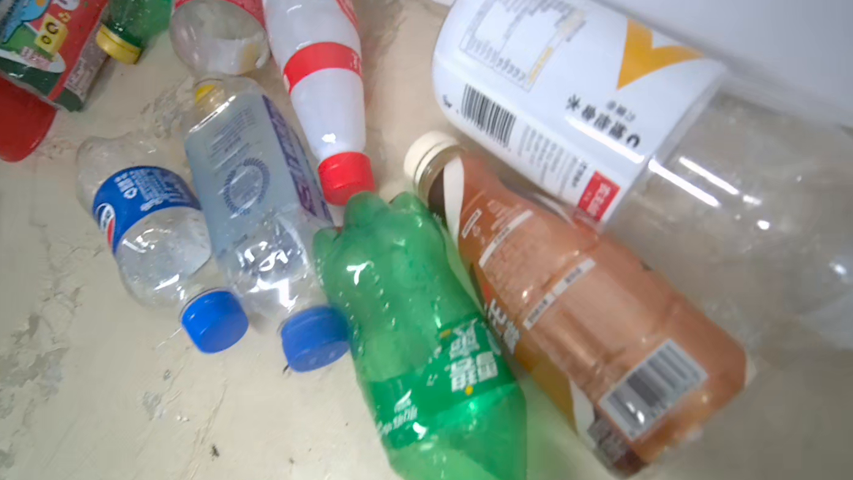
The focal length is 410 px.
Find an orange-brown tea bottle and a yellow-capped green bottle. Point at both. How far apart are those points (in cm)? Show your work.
Orange-brown tea bottle: pixel (585, 314), depth: about 13.6 cm
Yellow-capped green bottle: pixel (433, 352), depth: about 15.3 cm
Gap across the image: about 5.1 cm
Depth gap = 15.3 - 13.6 = 1.7 cm
Straight-line distance = sqrt(gap across the image^2 + depth gap^2) = sqrt(5.1^2 + 1.7^2) = 5.4 cm
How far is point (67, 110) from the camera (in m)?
0.371
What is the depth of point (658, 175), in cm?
14.4
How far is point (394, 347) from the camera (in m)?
0.159
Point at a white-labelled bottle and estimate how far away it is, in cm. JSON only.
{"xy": [555, 86], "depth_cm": 15.2}
